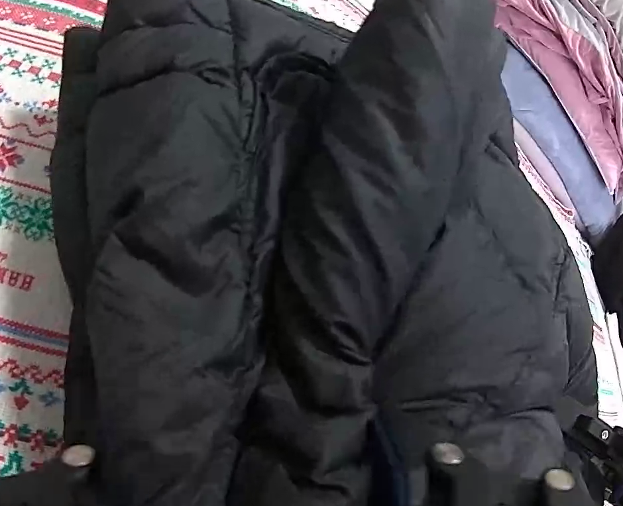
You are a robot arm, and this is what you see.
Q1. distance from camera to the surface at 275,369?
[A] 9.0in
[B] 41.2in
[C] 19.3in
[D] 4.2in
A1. D

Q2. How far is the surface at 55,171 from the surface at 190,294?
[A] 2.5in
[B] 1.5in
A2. A

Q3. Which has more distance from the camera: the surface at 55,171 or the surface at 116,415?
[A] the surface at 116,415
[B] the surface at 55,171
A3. B

